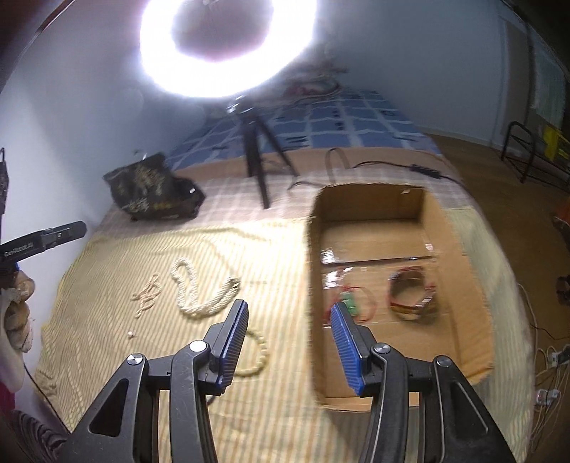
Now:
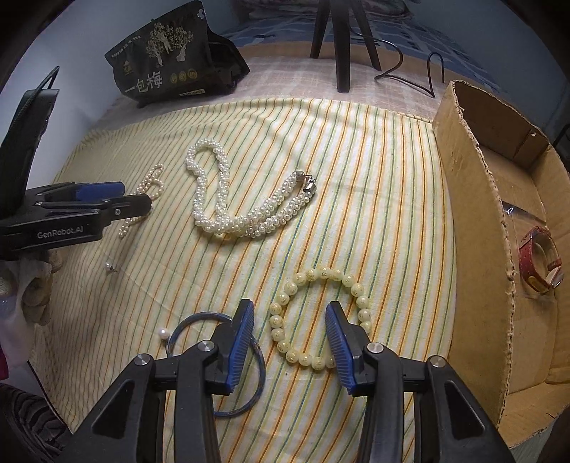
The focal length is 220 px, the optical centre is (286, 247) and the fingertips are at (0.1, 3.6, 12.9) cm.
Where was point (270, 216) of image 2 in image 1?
[217, 303]
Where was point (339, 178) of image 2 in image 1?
[252, 277]
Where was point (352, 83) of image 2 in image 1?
[273, 198]
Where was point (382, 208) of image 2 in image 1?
[274, 290]
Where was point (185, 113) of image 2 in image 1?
[167, 235]
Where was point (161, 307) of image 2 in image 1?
[165, 353]
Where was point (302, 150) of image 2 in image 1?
[234, 262]
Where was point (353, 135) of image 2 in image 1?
[263, 246]
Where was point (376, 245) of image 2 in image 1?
[270, 312]
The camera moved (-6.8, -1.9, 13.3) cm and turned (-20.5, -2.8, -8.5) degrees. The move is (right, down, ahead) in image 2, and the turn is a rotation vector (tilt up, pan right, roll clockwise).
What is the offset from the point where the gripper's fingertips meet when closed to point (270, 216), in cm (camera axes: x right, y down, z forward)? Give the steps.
Same point in image 1: (217, 303)
Lens distortion: too large to triangulate
Depth by eye ≈ 14.9 cm
Right of the camera = (x − centre x) × depth / focal length = (270 − 286) × 14.9 / 220 = -1.1 cm
Down from the camera = (y − centre y) × depth / focal length = (216 − 247) × 14.9 / 220 = -2.1 cm
Offset = (right, down, depth) − fingertips = (-1.1, -2.1, 14.9) − (0.1, 3.6, 12.9) = (-1.2, -5.7, 2.0) cm
Between the fingers? no
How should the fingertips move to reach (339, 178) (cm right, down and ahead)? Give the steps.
Same point in image 1: (252, 277)
Lens distortion: small
Without the rotation = (252, 277) rotated by (20.5, 2.8, 8.5) degrees = (264, 193)
Shift in x = 264 − 339 = -75 px
Pixels from centre = 264 − 286 = -22 px
Depth = (focal length × move right − pixels from centre × move ahead) / shift = (220 × (-6.8) − (-22) × 13.3) / (-75) = (-1496 − (-292.6)) / (-75) = -1203.4 / (-75) = 16.0 cm
Right of the camera ≈ 4.1 cm
Down from the camera ≈ -5.4 cm
Offset = (right, down, depth) − fingertips = (4.1, -5.4, 16.0) − (0.1, 3.6, 12.9) = (4.0, -9.0, 3.1) cm
Between the fingers? no
